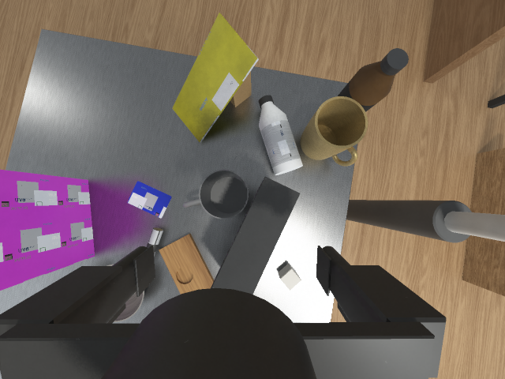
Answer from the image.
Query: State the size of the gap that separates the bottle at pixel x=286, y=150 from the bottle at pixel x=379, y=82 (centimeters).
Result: ~10 centimeters
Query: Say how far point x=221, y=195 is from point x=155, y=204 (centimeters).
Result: ~15 centimeters
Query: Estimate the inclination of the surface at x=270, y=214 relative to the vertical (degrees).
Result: ~90 degrees
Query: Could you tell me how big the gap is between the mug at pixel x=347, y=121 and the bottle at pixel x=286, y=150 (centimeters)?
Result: ~2 centimeters
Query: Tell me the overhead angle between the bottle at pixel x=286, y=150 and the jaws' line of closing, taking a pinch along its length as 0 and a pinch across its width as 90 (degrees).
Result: ~72 degrees
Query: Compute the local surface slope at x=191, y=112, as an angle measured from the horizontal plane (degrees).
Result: ~36 degrees
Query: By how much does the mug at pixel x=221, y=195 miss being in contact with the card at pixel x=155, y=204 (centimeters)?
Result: ~6 centimeters
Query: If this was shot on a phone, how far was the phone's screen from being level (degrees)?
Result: ~3 degrees
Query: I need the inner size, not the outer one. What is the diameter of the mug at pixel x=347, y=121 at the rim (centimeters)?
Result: ~8 centimeters
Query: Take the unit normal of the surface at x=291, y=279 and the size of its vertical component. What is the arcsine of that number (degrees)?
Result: ~90 degrees
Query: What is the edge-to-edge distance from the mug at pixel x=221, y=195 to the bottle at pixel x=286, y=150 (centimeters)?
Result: ~6 centimeters
